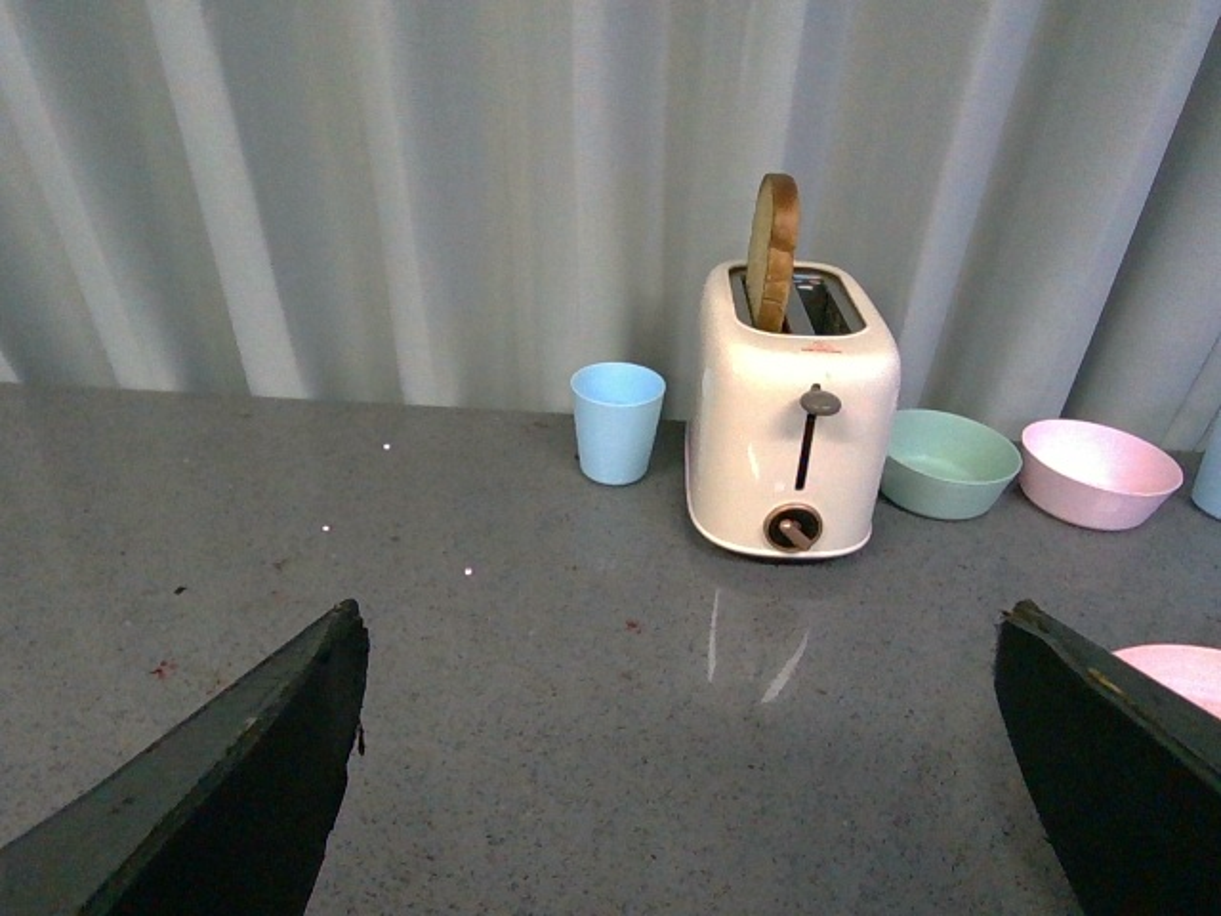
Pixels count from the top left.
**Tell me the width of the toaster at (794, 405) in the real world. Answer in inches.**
5.1

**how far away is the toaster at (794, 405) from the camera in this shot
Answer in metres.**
0.481

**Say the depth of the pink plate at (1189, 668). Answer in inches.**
17.2

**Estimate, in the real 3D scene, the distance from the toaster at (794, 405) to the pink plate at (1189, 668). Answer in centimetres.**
27.3

